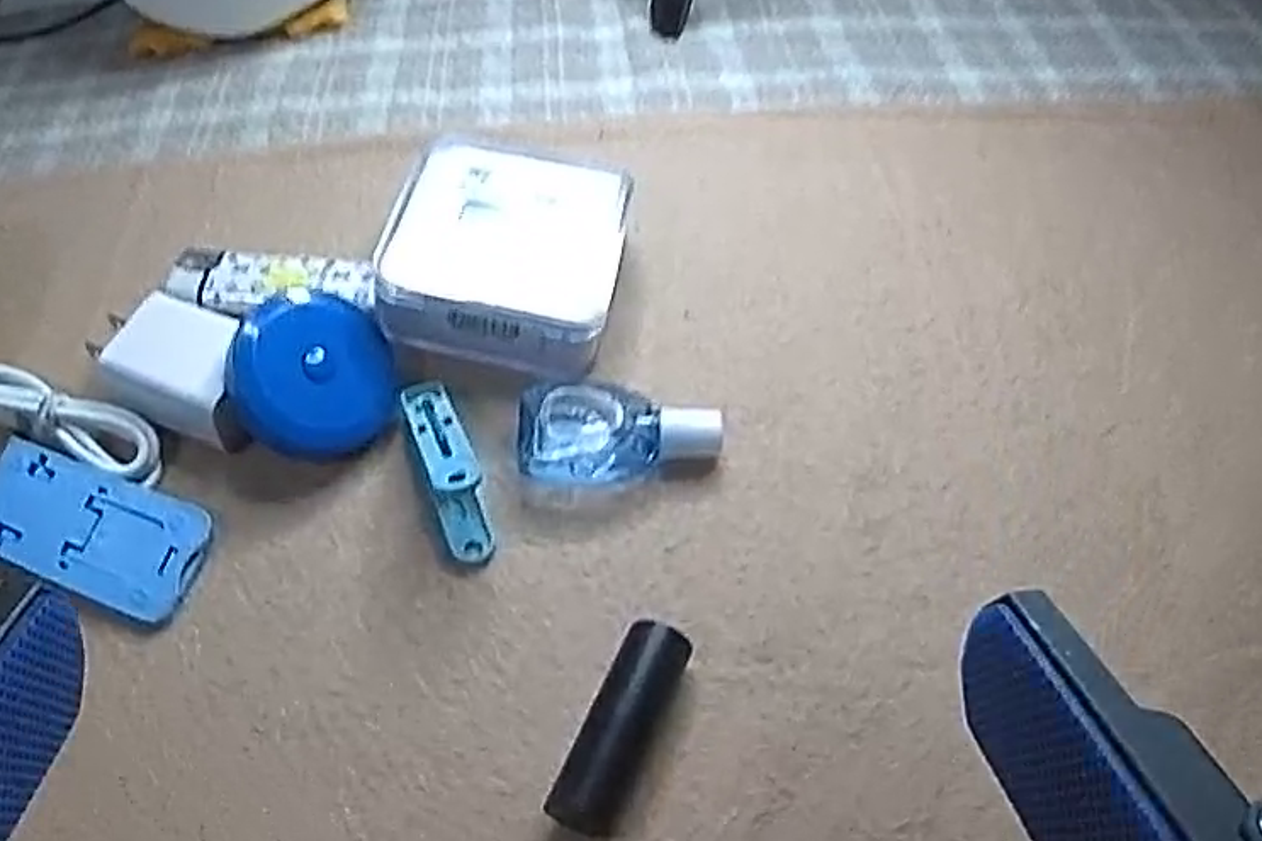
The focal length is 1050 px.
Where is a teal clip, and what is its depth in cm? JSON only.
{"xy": [444, 471], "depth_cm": 26.1}
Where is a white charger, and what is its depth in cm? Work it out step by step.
Position in the image: (163, 369)
Edges: (158, 426), (203, 308)
Span in the image = √((203 - 158)² + (426 - 308)²) = 126 px
True span ≈ 3.8 cm
Depth = focal length · true span / span in the image = 1050 · 3.8 / 126 = 31.7 cm
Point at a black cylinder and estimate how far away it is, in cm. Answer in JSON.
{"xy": [619, 724], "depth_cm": 22.0}
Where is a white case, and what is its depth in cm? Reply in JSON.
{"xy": [503, 240], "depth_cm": 31.2}
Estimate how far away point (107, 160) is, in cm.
41.1
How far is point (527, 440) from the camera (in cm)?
28.0
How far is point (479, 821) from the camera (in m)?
0.221
